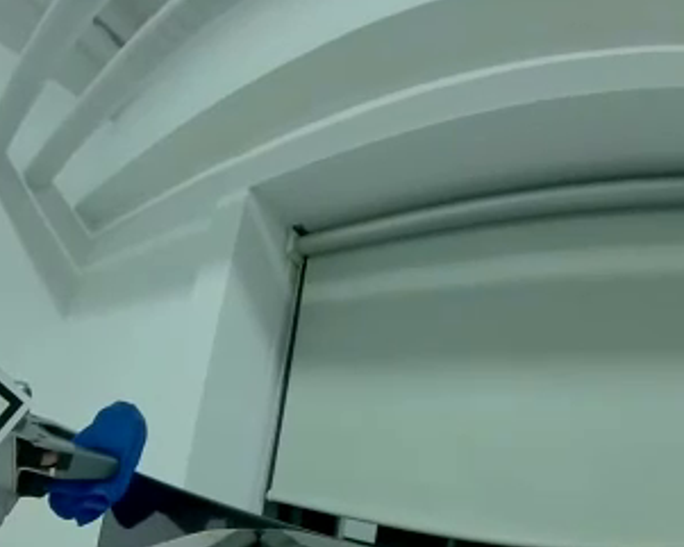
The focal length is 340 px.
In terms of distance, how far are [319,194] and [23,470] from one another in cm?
71.7

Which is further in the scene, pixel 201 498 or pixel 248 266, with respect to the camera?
pixel 248 266

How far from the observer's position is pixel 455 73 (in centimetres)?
68.8

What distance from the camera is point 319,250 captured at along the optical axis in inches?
33.59

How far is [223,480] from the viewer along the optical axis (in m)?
0.52

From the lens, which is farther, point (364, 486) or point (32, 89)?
point (32, 89)

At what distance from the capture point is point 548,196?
25.68 inches

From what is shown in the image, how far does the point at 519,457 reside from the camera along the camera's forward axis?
0.47m

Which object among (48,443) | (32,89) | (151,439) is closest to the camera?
(48,443)

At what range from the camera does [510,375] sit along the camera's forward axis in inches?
21.63

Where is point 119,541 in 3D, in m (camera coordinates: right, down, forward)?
(-0.230, 0.278, 0.239)

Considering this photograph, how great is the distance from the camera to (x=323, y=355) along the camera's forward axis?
0.71 m

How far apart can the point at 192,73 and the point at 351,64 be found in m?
0.61

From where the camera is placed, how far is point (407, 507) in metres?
0.49

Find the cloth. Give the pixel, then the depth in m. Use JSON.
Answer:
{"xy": [126, 430], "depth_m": 0.280}

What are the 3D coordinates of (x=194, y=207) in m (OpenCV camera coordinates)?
(-0.379, -0.188, 0.871)

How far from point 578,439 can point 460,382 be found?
0.21m

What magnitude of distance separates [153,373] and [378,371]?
1.568ft
